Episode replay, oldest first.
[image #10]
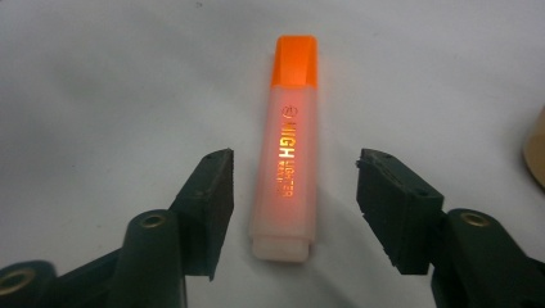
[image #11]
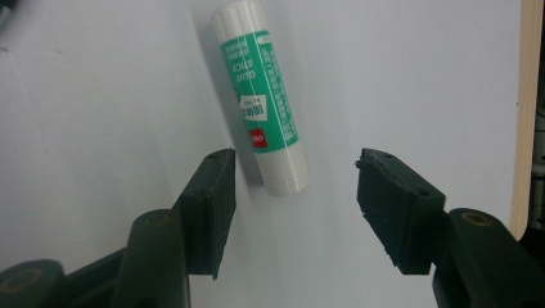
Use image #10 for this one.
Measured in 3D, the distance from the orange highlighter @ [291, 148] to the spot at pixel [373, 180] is 41mm.
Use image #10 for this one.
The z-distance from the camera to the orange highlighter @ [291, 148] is 116mm.
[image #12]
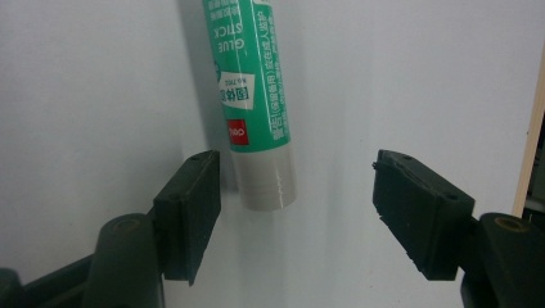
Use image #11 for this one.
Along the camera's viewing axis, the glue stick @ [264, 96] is 131mm out.
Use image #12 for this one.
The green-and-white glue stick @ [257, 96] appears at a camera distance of 98mm.
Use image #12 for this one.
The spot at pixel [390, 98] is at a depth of 161mm.
